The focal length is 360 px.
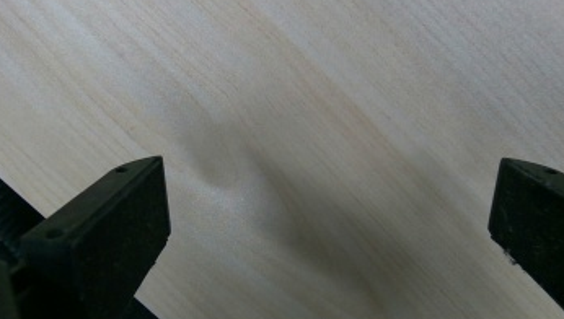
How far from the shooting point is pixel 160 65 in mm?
118

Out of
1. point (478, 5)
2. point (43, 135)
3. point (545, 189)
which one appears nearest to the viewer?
point (545, 189)

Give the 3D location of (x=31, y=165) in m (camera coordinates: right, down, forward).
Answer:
(-0.090, 0.002, 0.131)

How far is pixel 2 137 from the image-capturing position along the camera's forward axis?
130 mm

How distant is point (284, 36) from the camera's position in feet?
0.36

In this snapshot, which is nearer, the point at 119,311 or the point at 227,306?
the point at 119,311

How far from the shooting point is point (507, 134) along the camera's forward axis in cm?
11.0

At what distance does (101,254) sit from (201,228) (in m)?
0.06

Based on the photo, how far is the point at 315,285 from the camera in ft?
0.43

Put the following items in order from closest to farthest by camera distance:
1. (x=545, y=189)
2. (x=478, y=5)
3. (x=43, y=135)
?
(x=545, y=189) < (x=478, y=5) < (x=43, y=135)

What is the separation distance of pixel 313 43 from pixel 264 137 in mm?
35

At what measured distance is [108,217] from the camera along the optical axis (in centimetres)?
6.8

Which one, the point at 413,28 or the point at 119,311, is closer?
the point at 119,311

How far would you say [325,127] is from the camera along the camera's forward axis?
0.382 ft

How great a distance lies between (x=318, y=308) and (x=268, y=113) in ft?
0.24

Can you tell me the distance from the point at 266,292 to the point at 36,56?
11.5cm

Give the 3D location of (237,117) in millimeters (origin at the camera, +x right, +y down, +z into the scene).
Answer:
(-15, -14, 119)

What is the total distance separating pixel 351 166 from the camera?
4.67 inches

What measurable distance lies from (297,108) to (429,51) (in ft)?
0.15

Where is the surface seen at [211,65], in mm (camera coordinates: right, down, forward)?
(-23, -31, 116)

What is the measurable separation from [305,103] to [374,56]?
0.03 metres

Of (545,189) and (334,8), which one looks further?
(334,8)

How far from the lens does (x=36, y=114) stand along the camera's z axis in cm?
12.7
